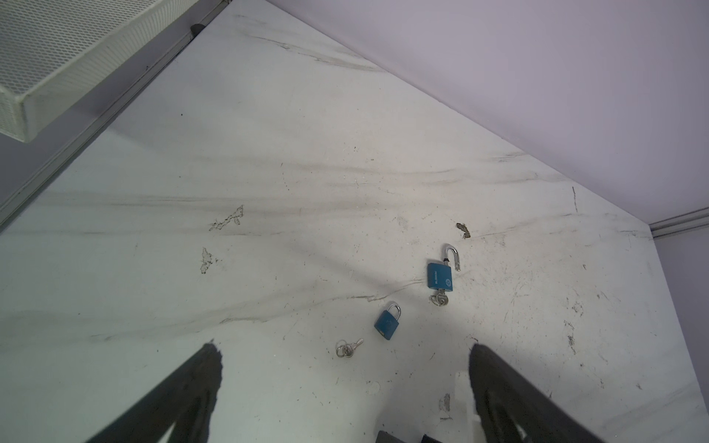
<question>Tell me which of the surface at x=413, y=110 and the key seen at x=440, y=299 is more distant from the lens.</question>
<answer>the surface at x=413, y=110</answer>
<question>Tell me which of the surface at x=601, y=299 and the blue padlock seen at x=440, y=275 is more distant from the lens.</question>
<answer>the surface at x=601, y=299</answer>
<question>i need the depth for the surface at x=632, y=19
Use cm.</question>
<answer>around 38.9 cm</answer>
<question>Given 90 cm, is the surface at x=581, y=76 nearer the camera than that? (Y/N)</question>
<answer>Y</answer>
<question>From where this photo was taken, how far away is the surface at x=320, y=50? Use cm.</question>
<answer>around 48.6 cm</answer>
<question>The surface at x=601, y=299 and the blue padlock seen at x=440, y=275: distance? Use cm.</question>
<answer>around 39.1 cm</answer>
